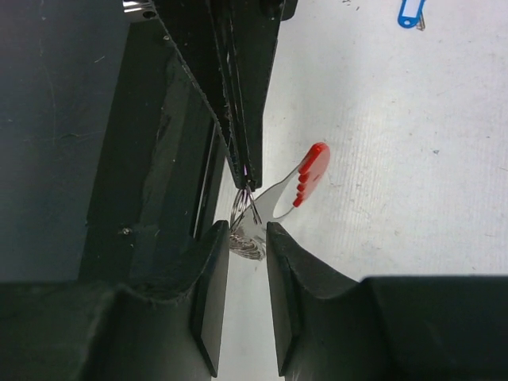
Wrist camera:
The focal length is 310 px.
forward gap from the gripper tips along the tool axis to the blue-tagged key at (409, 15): 287 mm
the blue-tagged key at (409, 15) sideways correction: right 178 mm
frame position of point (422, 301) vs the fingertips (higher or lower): lower
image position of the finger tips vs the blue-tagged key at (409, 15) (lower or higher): lower
